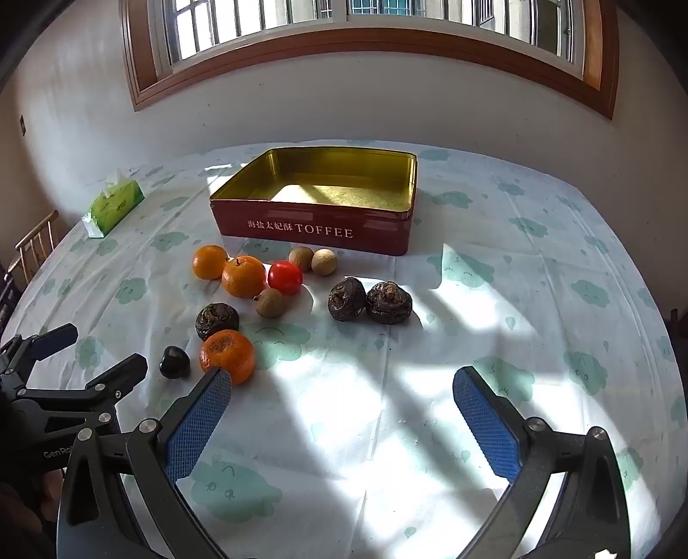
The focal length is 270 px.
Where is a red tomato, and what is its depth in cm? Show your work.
Location: (285, 278)
Endpoints: (269, 268), (300, 286)
Size in the image = sqrt((300 - 269)**2 + (286 - 268)**2) = 36 px
Actual size ~ 3.1 cm
Depth = focal length * actual size / size in the image = 270 * 3.1 / 36 = 23.2 cm
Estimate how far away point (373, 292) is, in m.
0.211
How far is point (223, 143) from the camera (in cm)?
68.3
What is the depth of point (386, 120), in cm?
56.1
